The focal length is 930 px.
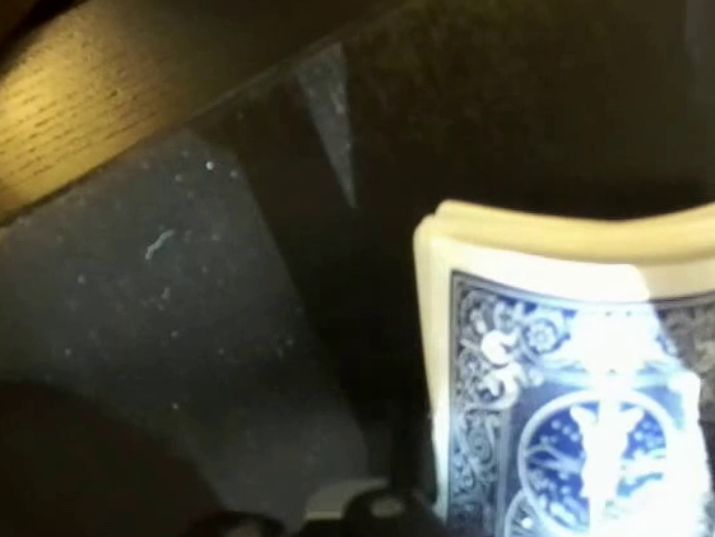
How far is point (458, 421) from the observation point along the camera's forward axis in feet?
0.491

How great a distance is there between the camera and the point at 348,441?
167 millimetres

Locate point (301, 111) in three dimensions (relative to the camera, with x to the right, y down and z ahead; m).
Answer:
(-0.009, -0.025, 0.152)

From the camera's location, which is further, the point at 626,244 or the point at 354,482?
the point at 354,482

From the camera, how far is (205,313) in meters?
0.162

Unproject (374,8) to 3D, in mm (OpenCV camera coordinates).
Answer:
(3, -40, 148)

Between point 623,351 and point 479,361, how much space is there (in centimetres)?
2.2

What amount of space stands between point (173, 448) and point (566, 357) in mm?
73

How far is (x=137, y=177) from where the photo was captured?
15.6cm

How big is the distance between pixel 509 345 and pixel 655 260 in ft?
0.083

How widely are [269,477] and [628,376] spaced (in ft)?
0.222

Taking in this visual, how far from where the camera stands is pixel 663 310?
13.9 centimetres

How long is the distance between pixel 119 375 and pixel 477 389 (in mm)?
64

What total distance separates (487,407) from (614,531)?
0.030 meters

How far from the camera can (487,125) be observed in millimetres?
151

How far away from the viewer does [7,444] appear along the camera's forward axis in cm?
17.0

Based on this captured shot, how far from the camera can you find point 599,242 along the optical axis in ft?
0.461

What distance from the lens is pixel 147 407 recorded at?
167 mm

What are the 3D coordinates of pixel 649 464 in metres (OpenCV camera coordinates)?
(0.047, 0.032, 0.146)
